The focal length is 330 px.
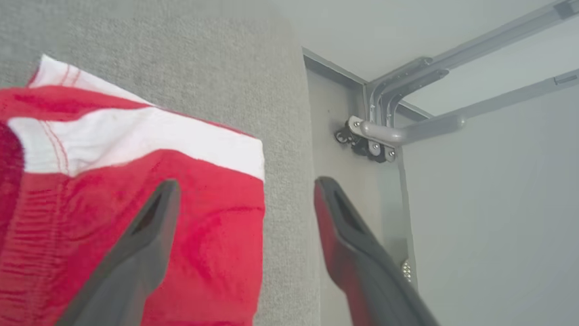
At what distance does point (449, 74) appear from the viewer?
0.756 meters

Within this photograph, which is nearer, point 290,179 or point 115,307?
point 115,307

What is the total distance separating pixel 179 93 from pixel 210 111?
0.92 inches

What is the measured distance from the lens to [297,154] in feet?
0.856

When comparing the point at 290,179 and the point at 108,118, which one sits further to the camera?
the point at 290,179

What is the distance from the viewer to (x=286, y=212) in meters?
0.240

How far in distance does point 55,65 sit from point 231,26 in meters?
0.130

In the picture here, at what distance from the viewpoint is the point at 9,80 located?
0.136m

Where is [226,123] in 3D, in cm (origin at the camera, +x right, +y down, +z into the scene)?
(-4.2, -2.6, 21.8)

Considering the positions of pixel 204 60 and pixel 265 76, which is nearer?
pixel 204 60

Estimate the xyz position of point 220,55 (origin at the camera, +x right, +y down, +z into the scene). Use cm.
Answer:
(-4.8, -7.5, 22.9)

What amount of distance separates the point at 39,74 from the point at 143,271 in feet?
0.426

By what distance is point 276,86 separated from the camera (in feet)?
0.859

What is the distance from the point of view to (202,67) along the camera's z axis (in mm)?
215

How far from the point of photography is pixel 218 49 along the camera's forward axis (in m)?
0.229

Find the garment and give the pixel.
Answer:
(44, 212)

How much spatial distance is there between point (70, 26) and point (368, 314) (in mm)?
190

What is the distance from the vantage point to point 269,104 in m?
0.251
